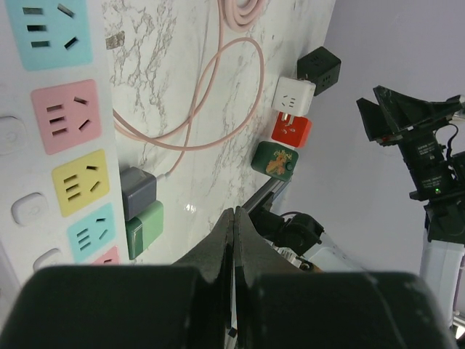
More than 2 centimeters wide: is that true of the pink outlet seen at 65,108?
yes
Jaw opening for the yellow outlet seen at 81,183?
about 3.2 centimeters
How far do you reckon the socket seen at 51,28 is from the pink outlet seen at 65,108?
about 3.7 centimeters
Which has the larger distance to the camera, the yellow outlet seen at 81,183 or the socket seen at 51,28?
the yellow outlet
